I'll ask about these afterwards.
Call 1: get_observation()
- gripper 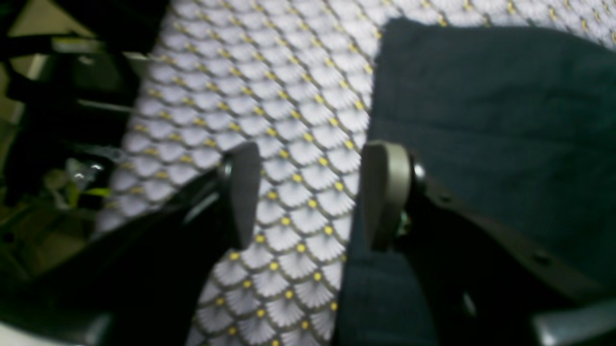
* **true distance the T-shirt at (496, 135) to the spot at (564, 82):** 7.5 centimetres.
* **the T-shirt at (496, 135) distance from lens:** 22.0 centimetres.
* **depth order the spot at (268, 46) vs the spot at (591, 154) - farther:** The spot at (268, 46).
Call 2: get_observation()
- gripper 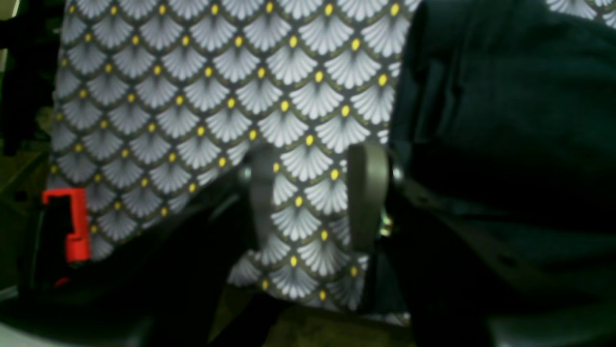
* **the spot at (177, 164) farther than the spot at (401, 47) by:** 3.1 centimetres.
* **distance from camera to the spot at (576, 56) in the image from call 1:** 22.2 centimetres.
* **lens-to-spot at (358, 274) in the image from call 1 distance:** 21.7 centimetres.
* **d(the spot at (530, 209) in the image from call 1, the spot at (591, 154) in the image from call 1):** 6.8 centimetres.
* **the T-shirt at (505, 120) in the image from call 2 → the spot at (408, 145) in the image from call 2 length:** 5.1 centimetres.
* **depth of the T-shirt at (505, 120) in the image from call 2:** 14.1 centimetres.
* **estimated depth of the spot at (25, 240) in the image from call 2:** 17.3 centimetres.
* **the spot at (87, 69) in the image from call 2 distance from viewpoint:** 19.4 centimetres.
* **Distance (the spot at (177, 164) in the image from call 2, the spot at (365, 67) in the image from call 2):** 14.2 centimetres.
